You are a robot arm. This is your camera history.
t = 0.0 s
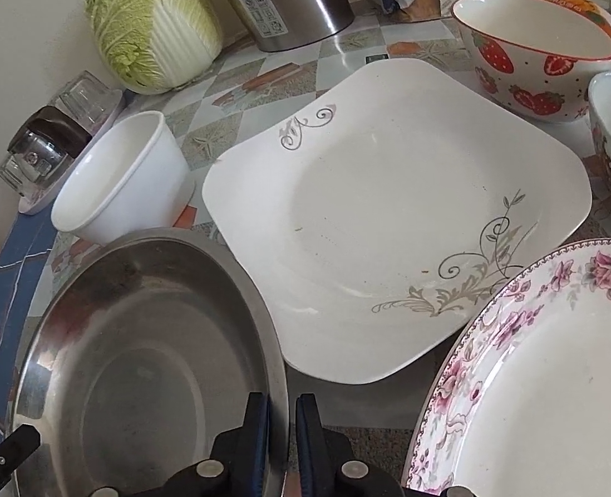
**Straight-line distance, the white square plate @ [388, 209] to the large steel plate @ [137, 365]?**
6.9 inches

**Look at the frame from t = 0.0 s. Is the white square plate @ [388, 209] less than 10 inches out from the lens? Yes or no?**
yes

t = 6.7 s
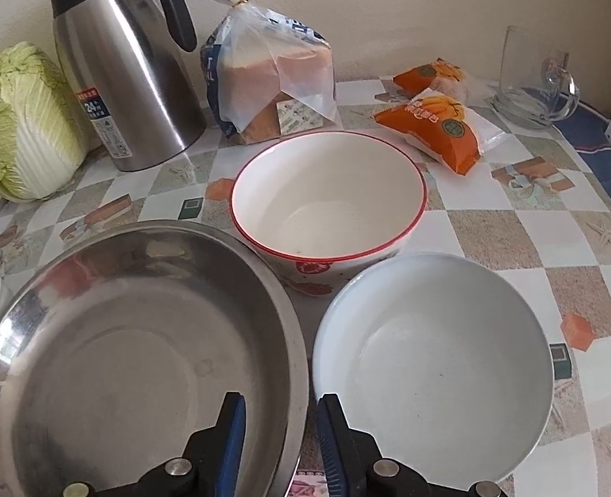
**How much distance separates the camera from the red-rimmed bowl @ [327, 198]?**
10.3 inches

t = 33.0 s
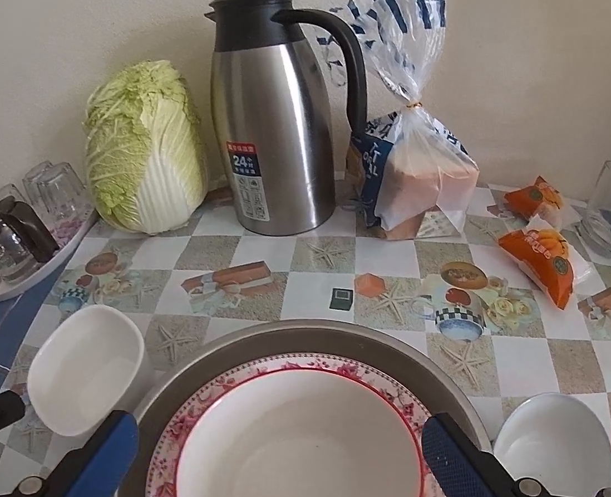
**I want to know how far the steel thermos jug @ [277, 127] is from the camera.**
12.6 inches

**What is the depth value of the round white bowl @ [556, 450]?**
6.8 inches

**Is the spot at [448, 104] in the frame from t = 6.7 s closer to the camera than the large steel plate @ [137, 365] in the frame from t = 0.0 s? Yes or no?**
no

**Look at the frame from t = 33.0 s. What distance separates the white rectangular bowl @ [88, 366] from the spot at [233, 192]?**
9.8 inches

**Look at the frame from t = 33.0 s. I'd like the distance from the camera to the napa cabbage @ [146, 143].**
12.4 inches

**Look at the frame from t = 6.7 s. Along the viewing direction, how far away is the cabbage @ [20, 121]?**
10.5 inches

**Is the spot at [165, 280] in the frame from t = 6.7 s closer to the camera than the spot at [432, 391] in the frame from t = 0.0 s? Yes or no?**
no

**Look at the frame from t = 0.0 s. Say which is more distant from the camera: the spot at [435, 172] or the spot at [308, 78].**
the spot at [308, 78]

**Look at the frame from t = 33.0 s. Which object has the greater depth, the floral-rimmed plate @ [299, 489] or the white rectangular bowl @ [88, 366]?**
the white rectangular bowl

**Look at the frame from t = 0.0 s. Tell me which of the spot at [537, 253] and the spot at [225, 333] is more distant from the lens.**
the spot at [225, 333]

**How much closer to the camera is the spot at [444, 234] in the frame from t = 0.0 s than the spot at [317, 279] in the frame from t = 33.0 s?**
7.3 inches

